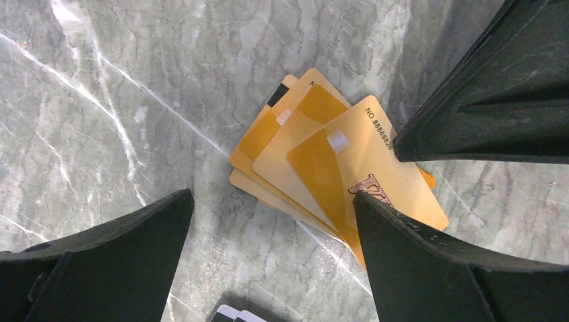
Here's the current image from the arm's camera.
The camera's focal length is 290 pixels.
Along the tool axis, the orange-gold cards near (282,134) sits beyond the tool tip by 2.2 cm.
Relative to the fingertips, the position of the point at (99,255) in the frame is lower.
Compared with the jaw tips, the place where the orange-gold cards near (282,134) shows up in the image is higher.
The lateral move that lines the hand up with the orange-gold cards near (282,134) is 0.5 cm to the right.
